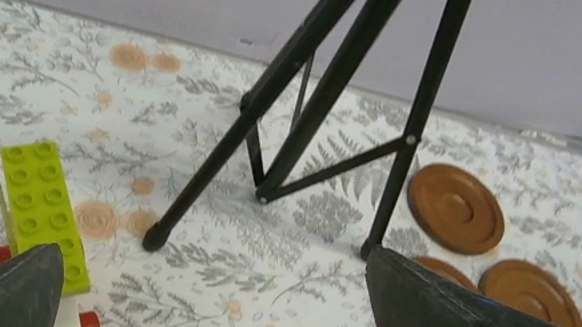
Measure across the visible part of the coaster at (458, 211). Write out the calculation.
Actual size ~ 10.7 cm
Opposite edges: (418, 172), (493, 247)
Apparent size = sqrt((493 - 418)**2 + (247 - 172)**2) = 106 px
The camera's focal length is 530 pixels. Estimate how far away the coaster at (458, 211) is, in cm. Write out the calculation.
Distance from the camera = focal length * actual size / apparent size = 530 * 10.7 / 106 = 53.5 cm
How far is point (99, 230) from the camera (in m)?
0.438
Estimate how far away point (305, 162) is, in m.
0.543
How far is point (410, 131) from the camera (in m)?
0.370
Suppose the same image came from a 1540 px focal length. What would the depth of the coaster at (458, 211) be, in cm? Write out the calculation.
Distance from the camera = focal length * actual size / apparent size = 1540 * 10.7 / 106 = 155.5 cm
